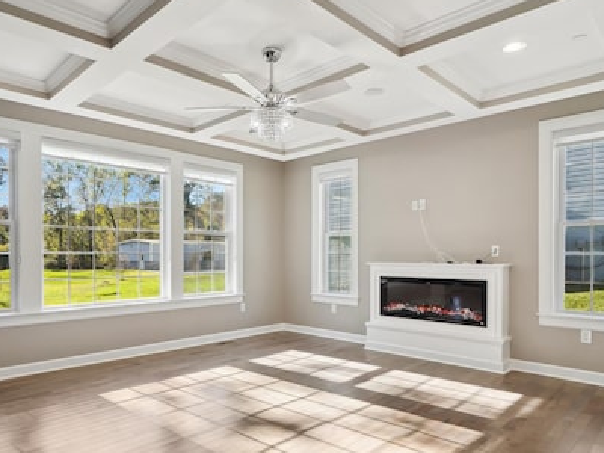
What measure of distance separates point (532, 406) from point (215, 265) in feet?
13.8

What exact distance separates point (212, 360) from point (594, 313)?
3.98 m

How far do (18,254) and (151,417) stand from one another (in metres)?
2.37

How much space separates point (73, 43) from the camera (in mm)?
3148

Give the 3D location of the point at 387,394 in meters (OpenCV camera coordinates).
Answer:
(0.75, 1.50, 3.91)

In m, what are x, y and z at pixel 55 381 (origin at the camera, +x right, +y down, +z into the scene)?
(-2.41, 1.51, 4.09)

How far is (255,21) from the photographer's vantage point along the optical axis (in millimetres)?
3231

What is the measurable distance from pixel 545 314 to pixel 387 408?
86.7 inches

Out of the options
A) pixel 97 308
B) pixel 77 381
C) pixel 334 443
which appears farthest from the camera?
pixel 97 308

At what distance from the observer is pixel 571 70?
168 inches

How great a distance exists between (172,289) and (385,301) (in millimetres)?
2741

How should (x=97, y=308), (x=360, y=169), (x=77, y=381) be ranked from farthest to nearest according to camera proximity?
(x=360, y=169) > (x=97, y=308) > (x=77, y=381)

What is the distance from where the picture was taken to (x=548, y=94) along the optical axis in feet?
14.8

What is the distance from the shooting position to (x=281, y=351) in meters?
5.55

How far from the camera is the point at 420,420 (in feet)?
10.9

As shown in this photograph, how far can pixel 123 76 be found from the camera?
4139 millimetres

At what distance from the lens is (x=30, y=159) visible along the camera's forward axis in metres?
4.46

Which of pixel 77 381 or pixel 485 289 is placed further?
pixel 485 289

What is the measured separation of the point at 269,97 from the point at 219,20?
0.67 metres

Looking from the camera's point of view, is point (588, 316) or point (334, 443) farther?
point (588, 316)

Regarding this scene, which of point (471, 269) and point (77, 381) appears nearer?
point (77, 381)

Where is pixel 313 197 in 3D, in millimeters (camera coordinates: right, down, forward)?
(152, -427, 6809)

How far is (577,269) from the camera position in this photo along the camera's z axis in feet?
15.2
